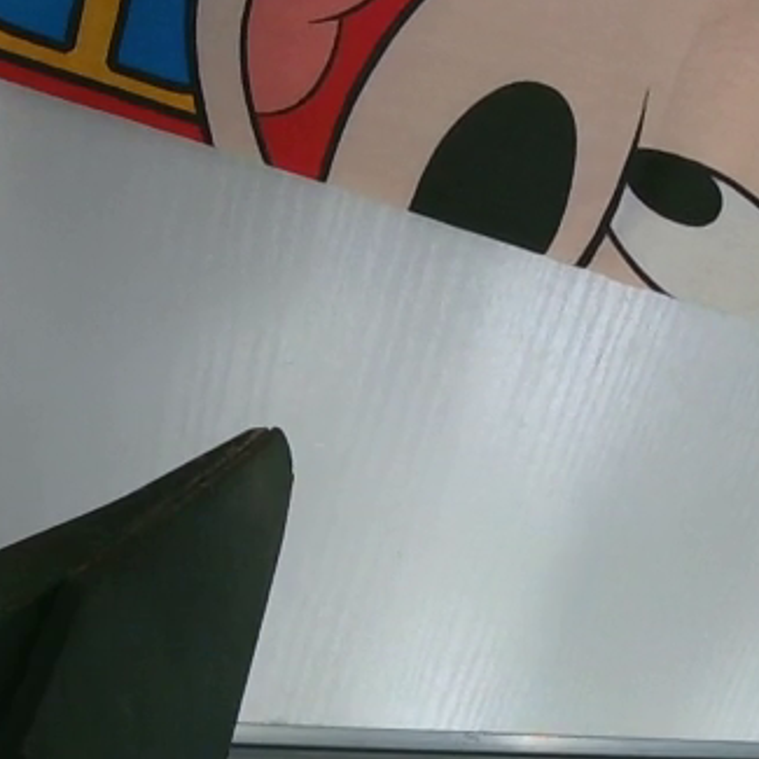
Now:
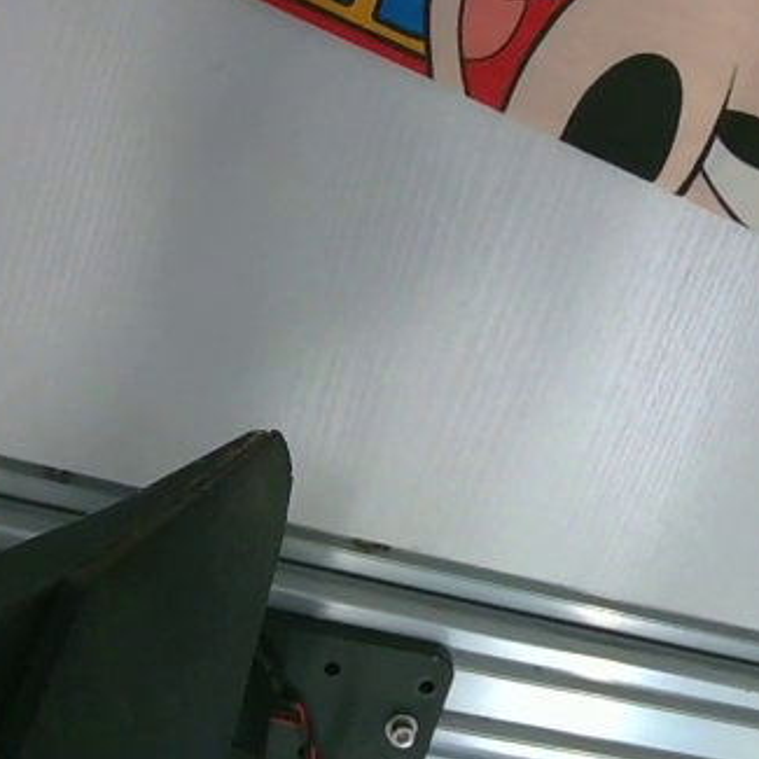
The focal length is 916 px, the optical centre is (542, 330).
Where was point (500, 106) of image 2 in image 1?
[319, 174]
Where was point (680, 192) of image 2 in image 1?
[581, 263]
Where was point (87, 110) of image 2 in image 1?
out of view
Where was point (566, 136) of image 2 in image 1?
[417, 205]
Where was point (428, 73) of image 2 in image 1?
[205, 138]
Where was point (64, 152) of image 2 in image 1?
out of view
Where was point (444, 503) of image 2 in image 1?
[306, 666]
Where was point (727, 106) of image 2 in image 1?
[638, 145]
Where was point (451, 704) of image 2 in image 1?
out of view
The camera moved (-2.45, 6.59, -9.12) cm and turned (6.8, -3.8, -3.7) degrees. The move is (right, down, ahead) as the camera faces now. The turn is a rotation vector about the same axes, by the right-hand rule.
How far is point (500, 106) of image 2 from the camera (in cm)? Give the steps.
In image 1: (319, 174)
Lens distortion: small
With the camera's turn undone = (319, 174) rotated by (-6.8, 3.8, 3.7) degrees = (392, 274)
Disparity in y = 274 - 106 = 168 px
Pixels from centre = 274 - 330 = -56 px
Depth = (focal length · move down - pixels from centre · move ahead) / disparity = (916 · 6.59 - (-56) · (-9.12)) / 168 = (6036.44 - 510.72) / 168 = 5525.72 / 168 = 32.9 cm
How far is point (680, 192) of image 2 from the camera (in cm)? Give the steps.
In image 1: (581, 263)
Lens distortion: small
With the camera's turn undone = (581, 263) rotated by (-6.8, 3.8, 3.7) degrees = (643, 376)
Disparity in y = 376 - 192 = 184 px
Pixels from centre = 376 - 330 = 46 px
Depth = (focal length · move down - pixels from centre · move ahead) / disparity = (916 · 6.59 - 46 · (-9.12)) / 184 = (6036.44 - (-419.52)) / 184 = 6455.96 / 184 = 35.1 cm
